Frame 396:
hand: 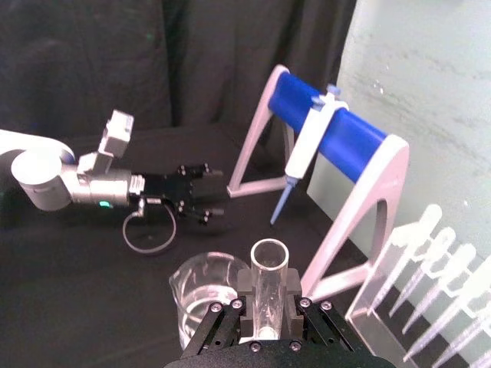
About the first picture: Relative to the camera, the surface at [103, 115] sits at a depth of 800mm.
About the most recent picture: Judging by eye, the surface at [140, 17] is 689mm from the camera.
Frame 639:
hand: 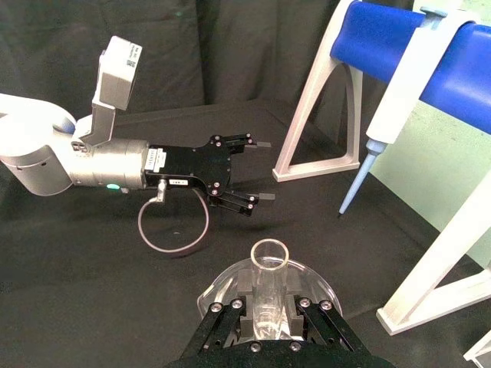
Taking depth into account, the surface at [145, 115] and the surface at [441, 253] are 654mm apart.
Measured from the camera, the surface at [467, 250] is 248mm away.
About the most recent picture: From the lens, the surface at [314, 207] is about 472mm away.
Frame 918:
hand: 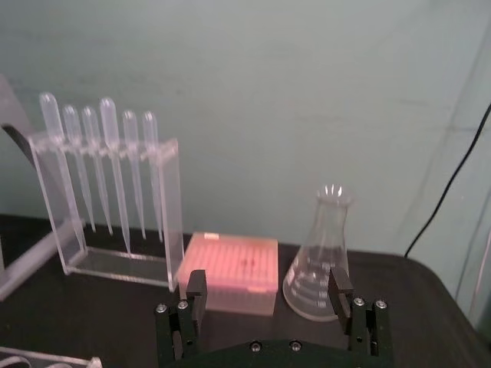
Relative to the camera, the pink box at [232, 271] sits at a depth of 354mm.
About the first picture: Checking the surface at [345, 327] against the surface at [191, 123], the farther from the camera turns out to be the surface at [191, 123].
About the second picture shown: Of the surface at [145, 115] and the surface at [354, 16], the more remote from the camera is the surface at [145, 115].
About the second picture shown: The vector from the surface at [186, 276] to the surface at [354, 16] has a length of 383mm.
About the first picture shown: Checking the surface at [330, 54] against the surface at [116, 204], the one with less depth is the surface at [116, 204].
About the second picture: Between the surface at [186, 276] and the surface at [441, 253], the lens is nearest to the surface at [441, 253].
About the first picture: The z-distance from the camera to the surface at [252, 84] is 889mm.
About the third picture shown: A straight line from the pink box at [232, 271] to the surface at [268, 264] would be 45mm long.
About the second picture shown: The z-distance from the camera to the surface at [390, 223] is 444mm.
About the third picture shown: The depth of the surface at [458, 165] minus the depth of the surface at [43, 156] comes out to 328mm.
